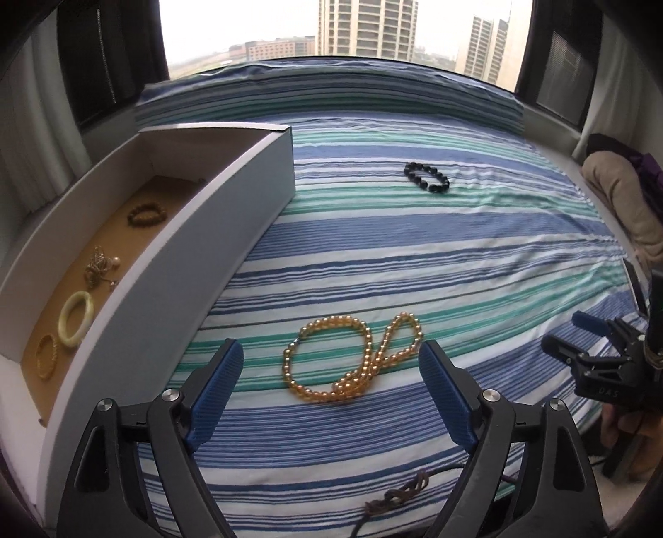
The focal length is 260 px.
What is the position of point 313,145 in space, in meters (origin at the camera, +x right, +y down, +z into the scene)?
(-0.028, -0.231, 0.418)

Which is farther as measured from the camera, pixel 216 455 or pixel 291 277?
pixel 291 277

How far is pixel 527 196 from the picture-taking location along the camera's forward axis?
1.181 feet

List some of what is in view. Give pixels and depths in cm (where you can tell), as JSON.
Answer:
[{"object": "long white box", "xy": [232, 215], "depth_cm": 21.5}, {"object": "folded striped cover", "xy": [331, 95], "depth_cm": 51.6}, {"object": "yellow ring bracelet", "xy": [45, 355]}, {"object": "brown cord", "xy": [397, 494]}, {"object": "tangled chain", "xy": [99, 267]}, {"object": "pale bangle", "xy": [75, 317]}]

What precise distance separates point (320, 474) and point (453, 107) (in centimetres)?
82.5

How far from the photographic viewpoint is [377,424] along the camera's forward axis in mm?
172

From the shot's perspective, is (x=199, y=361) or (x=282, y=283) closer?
(x=199, y=361)

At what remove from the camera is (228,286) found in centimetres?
24.2

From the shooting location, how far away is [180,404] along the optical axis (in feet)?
0.209

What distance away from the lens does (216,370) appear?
84mm

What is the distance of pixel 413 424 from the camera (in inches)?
6.72

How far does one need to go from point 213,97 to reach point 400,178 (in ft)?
1.611

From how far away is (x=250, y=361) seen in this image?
20.1 centimetres

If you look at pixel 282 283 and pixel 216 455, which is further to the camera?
pixel 282 283

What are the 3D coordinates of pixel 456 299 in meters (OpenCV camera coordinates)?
(0.131, 0.026, 0.240)

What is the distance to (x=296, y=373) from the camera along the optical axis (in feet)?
0.646

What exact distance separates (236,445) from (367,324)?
0.154m

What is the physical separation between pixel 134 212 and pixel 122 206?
0.061 metres
